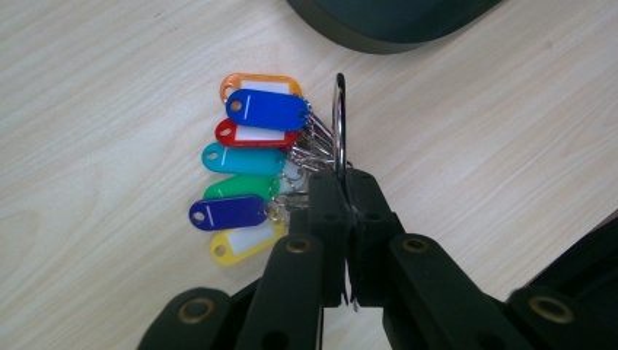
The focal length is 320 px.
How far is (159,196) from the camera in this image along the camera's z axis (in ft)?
0.615

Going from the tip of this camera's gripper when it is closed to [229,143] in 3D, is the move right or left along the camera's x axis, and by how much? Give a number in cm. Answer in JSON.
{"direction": "left", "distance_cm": 5.2}

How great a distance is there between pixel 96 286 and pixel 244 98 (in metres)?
0.144

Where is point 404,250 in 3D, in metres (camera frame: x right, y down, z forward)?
(0.021, 0.017, 0.070)

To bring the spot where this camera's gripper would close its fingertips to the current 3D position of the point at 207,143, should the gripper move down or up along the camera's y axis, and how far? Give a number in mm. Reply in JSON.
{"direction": "up", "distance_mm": 26}

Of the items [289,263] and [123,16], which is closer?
[289,263]

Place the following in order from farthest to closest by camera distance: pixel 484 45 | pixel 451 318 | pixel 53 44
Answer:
pixel 484 45, pixel 53 44, pixel 451 318

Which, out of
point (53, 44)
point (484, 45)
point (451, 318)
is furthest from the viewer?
point (484, 45)

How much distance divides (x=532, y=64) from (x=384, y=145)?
0.417 feet

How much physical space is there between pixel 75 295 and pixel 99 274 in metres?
0.018

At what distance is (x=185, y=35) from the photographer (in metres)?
0.178

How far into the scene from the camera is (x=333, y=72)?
0.649ft

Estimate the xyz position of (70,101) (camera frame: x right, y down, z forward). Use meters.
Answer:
(-0.130, -0.040, 0.171)

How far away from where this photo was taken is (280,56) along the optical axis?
0.190m

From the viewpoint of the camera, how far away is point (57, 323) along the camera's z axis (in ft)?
0.611

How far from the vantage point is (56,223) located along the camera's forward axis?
0.179 m

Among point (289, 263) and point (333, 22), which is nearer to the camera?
point (289, 263)

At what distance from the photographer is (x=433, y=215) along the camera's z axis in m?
0.227

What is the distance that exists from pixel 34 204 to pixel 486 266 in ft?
0.993

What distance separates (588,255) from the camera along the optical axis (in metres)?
0.314

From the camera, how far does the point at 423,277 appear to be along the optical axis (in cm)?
6.1

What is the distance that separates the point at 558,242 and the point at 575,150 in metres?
0.074

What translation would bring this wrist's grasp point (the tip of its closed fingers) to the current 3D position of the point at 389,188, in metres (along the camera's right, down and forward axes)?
(0.046, 0.002, 0.104)

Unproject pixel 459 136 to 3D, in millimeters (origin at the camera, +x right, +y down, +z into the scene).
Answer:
(106, -27, 223)

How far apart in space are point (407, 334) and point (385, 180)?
0.156 meters

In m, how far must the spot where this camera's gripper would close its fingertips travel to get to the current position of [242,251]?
0.104
